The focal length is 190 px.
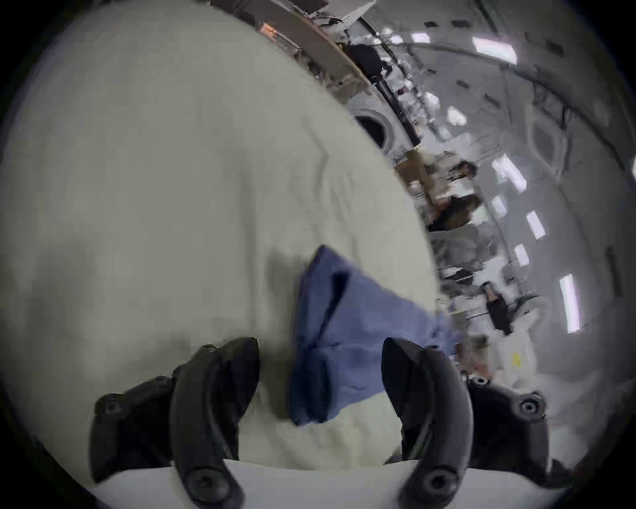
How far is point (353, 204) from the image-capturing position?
26.0 centimetres

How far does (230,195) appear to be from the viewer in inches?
4.36

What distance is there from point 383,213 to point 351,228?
19.3 cm

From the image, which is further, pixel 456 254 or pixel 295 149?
pixel 456 254

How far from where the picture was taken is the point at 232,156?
11.8 centimetres

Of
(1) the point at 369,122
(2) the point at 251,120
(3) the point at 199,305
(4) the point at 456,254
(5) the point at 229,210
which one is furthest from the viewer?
(4) the point at 456,254

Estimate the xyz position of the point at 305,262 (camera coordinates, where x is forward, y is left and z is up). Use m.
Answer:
(0.153, 0.010, -0.006)

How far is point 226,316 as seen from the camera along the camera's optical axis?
9.1 centimetres

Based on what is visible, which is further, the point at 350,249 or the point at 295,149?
the point at 350,249

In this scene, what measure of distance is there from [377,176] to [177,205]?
0.49 m

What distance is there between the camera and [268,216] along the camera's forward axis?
0.436 ft

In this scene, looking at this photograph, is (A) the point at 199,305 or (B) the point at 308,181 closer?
(A) the point at 199,305

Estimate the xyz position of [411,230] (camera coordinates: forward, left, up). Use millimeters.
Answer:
(672, -360, 95)

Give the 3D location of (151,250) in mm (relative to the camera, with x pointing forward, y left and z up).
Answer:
(68, 80, 2)

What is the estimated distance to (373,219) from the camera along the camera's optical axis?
1.030ft

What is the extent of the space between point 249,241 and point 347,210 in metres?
0.16

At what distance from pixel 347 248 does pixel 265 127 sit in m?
0.16

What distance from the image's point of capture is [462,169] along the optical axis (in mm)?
1681

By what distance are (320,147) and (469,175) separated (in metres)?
2.46

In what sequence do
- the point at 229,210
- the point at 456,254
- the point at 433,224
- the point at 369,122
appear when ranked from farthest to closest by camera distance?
1. the point at 433,224
2. the point at 456,254
3. the point at 369,122
4. the point at 229,210

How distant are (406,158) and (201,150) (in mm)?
1572

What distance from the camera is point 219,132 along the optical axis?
11.2 centimetres

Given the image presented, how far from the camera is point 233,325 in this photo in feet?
0.30
